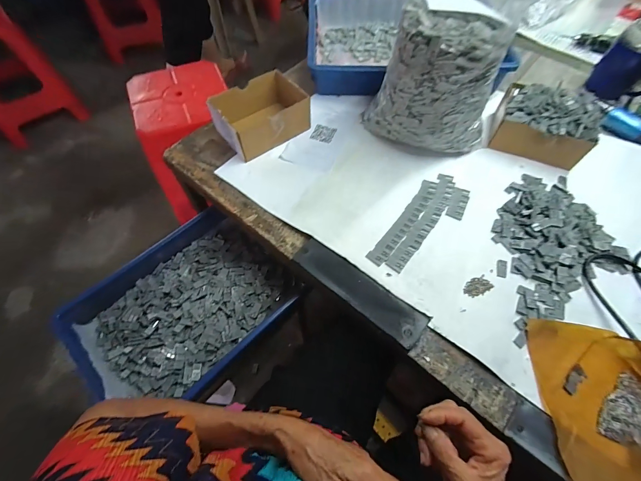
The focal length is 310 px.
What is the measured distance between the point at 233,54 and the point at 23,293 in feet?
5.43

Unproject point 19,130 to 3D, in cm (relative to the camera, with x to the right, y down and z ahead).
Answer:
(-139.8, -51.3, 146.2)

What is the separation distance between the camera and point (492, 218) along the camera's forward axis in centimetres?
54.8

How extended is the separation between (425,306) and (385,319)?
0.07 metres

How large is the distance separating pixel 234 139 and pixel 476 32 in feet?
1.35

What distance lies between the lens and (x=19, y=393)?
3.681 feet

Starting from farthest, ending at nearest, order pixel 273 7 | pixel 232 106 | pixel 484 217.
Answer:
1. pixel 273 7
2. pixel 232 106
3. pixel 484 217

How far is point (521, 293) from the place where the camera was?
0.47m

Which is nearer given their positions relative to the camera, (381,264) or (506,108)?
(381,264)

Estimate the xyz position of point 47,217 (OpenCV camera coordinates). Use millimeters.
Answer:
(-1329, -112, 1530)

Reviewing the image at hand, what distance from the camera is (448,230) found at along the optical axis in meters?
0.53

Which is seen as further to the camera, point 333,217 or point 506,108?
point 506,108

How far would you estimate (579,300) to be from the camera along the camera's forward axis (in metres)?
0.47

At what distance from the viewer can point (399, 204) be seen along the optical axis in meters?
0.56

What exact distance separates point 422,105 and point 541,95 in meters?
0.26

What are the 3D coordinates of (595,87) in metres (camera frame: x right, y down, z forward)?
(0.648, -0.359, 0.740)

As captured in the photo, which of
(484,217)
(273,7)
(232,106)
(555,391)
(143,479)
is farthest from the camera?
(273,7)

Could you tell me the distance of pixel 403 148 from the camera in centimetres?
64.0

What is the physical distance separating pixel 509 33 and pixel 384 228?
0.33 metres

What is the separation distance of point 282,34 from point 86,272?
1.88 m

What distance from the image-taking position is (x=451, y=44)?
1.404 ft

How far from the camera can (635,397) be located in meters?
0.40
